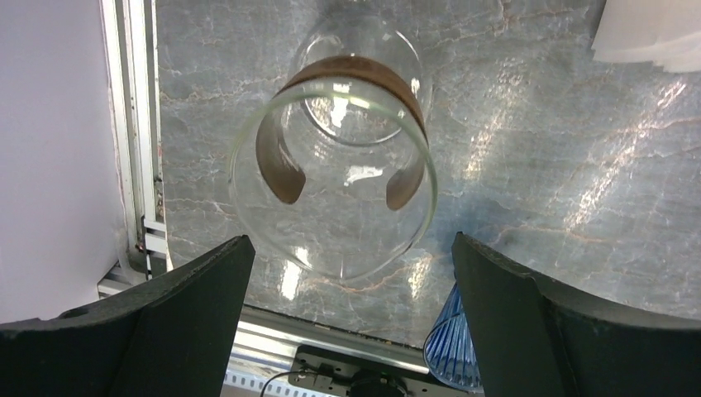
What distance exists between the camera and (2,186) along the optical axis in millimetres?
229

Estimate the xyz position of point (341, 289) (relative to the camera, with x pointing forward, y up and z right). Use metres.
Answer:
(0.338, -0.085, -0.014)

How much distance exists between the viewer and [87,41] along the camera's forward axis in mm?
259

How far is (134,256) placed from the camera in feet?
1.223

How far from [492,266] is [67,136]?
0.314 m

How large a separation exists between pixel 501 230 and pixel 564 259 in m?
0.063

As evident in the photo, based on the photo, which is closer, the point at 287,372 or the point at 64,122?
the point at 64,122

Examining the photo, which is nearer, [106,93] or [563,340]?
[563,340]

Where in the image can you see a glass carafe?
(335, 173)

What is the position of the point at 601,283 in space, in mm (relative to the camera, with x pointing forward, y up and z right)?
(305, -72, 211)

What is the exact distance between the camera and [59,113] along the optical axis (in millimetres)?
255

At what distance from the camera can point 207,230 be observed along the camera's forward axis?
12.33 inches

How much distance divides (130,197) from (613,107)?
1.328ft

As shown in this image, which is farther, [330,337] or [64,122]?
[330,337]

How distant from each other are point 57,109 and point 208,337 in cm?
24.7

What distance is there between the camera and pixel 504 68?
0.719 ft

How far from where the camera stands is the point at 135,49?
0.257m

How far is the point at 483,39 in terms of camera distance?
21.1cm
